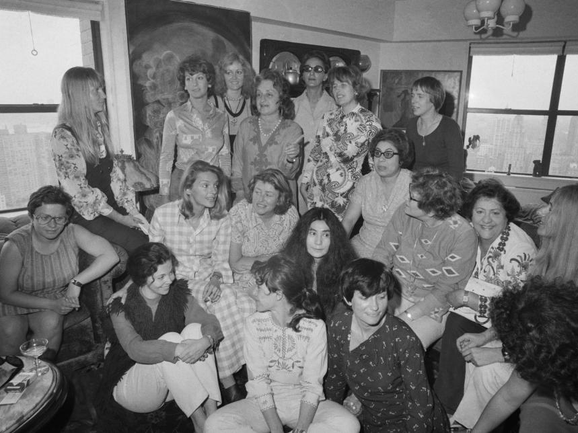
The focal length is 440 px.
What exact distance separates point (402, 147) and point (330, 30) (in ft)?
10.9

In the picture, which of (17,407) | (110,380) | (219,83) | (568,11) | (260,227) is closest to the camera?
(17,407)

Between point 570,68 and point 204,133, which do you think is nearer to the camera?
point 204,133

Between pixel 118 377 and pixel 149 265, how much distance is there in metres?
0.60

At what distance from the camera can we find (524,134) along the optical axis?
652cm

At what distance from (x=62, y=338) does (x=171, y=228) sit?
93cm

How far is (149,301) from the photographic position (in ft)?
7.89

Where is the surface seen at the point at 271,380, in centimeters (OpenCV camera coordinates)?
(-9, 82, 218)

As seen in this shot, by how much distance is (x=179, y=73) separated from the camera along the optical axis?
12.0ft

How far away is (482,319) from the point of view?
2.43 m

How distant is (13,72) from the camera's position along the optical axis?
11.4ft

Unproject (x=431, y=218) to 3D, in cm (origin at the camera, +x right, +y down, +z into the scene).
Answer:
(87, 1, 265)

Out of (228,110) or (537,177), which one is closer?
(228,110)

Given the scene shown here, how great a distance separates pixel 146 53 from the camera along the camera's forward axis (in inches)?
151

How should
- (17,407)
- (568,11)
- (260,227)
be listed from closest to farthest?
(17,407)
(260,227)
(568,11)

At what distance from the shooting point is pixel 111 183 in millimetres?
3222

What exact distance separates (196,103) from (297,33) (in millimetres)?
2400

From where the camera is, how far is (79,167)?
9.66 ft

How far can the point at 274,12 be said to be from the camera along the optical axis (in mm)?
4858

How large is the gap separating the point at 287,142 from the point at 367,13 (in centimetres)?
360

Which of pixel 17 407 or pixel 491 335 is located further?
pixel 491 335

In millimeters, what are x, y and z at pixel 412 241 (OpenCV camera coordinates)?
(788, 160, 2760)

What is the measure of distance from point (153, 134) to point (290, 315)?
253 centimetres
